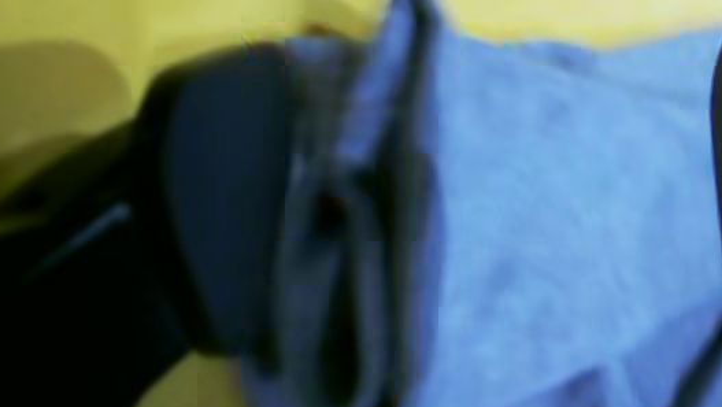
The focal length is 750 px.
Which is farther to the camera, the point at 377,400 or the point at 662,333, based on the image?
the point at 662,333

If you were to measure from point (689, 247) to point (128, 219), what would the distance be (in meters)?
0.22

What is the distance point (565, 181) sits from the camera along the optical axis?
8.71 inches

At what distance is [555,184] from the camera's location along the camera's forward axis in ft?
0.72

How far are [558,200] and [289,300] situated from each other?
87 millimetres

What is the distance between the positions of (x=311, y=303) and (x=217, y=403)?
0.096 ft

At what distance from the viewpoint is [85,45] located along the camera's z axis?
0.17m

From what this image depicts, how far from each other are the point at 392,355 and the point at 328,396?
0.055 ft

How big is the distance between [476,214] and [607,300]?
56 mm

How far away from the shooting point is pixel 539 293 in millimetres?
202

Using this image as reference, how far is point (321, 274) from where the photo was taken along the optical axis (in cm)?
17.6

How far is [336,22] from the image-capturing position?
20.4cm

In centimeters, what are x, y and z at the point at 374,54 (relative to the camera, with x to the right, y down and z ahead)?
(0.4, -3.8, 19.1)

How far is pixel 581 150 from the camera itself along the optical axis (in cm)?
23.0

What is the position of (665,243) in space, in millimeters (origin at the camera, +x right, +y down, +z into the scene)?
(105, 14, 246)

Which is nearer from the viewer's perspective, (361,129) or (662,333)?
(361,129)

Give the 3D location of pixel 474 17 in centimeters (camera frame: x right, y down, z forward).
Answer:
(3.6, -6.0, 23.4)

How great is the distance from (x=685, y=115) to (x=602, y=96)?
53 millimetres

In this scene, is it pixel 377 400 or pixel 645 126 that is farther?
pixel 645 126

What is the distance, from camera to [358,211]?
0.17 meters

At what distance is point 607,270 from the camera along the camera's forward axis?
223mm
